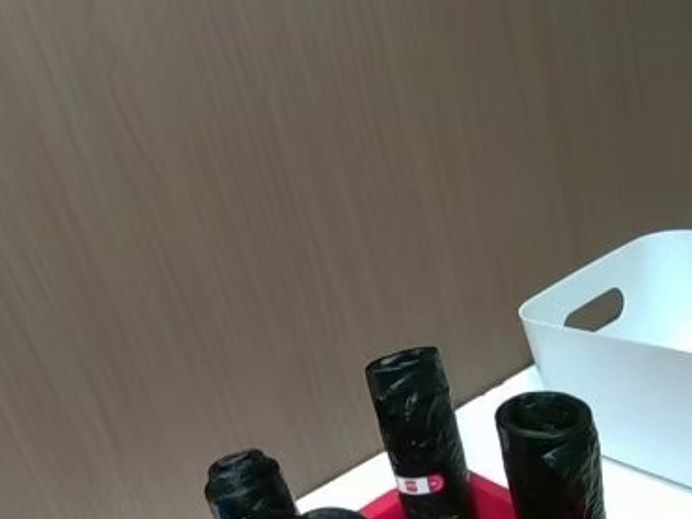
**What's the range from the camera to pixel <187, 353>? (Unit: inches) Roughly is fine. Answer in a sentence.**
Pixel <187, 353> is at a depth of 22 inches.

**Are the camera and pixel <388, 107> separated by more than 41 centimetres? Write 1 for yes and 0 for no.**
1

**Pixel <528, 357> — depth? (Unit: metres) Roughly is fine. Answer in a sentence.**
In camera coordinates, pixel <528, 357> has a depth of 0.74 metres.

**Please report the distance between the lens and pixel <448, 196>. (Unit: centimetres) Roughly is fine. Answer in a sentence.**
The camera is separated from pixel <448, 196> by 67 centimetres.

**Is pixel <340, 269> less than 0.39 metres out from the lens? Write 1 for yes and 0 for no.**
0

